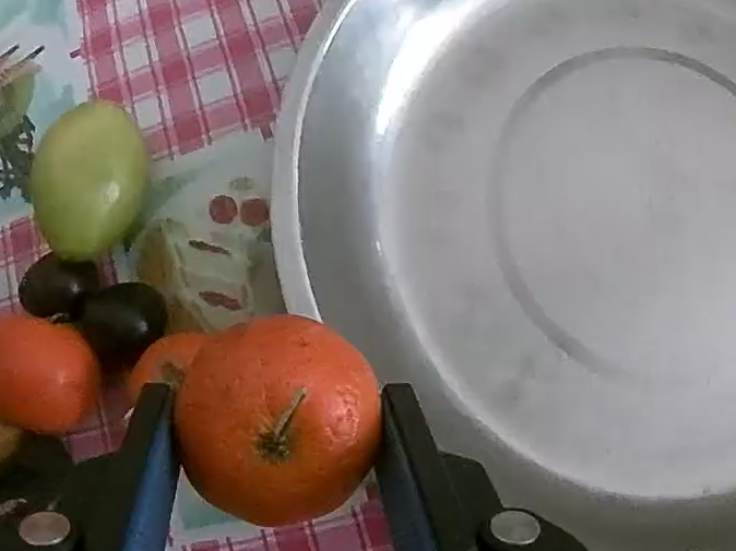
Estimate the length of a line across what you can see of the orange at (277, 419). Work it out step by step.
Actual size ≈ 3.6 cm
Opposite edges: (261, 320), (295, 522)
Size in the image = √((295 - 261)² + (522 - 320)²) = 205 px
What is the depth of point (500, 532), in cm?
7.5
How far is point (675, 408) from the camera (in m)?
0.166
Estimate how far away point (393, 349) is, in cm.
18.3
